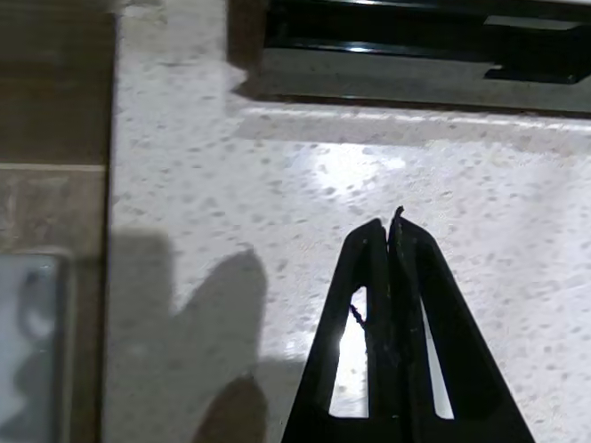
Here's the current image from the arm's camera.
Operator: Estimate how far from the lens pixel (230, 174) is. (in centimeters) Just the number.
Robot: 25.6
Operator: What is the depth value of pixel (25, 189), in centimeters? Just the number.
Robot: 50.1
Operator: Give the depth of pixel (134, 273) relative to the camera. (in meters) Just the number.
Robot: 0.243
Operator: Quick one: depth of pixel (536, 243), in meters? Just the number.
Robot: 0.265
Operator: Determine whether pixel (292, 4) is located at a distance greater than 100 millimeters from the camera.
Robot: Yep
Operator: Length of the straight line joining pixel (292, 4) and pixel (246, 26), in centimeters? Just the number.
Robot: 7.1
